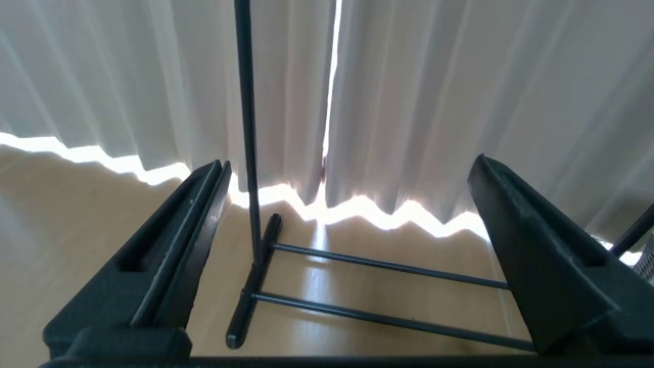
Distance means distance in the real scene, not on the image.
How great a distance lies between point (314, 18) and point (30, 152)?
1140 millimetres

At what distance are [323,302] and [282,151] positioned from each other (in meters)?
0.452

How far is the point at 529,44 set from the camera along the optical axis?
0.668 m

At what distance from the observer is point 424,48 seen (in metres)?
0.710

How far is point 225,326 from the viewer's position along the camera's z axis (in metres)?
0.742

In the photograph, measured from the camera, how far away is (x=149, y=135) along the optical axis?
105.2 cm

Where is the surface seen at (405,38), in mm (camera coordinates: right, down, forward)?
(180, -319, 723)

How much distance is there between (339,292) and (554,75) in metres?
0.695

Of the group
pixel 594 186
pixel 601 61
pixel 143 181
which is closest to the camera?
pixel 601 61

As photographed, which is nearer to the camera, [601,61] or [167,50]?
[601,61]

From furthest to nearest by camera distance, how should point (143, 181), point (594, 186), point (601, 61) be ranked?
1. point (143, 181)
2. point (594, 186)
3. point (601, 61)

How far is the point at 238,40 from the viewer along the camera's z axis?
0.497 metres

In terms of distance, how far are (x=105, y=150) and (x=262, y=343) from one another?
0.895 metres

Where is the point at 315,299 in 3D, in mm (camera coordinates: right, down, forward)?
(-21, 283, 807)

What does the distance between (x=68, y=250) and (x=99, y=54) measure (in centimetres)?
55.0

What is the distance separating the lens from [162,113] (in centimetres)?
100.6

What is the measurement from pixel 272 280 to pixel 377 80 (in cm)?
56.3

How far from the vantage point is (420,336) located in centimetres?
75.5

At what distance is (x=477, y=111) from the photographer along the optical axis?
780mm

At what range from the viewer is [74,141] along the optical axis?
3.861 feet

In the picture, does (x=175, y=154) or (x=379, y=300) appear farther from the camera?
(x=175, y=154)

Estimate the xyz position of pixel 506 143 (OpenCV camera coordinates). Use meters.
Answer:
(0.461, -0.100, 0.827)
